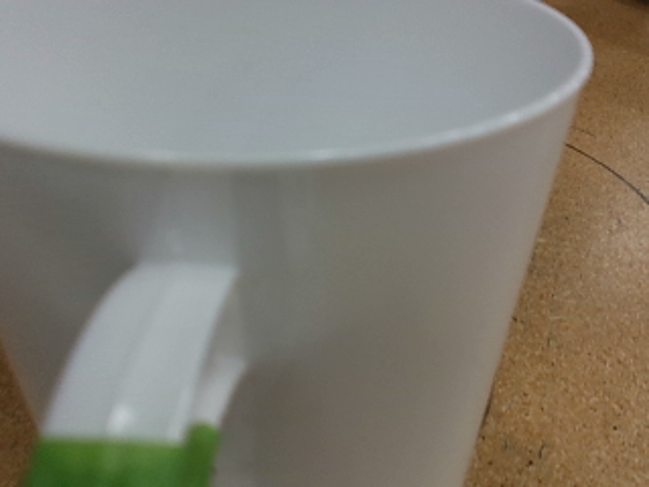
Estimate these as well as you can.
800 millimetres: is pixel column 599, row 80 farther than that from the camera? nope
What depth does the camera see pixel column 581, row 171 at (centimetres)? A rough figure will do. 39 centimetres
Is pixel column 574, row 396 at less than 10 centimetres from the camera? nope
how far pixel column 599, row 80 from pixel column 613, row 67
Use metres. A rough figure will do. 0.03 metres
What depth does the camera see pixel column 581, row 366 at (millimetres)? 268 millimetres
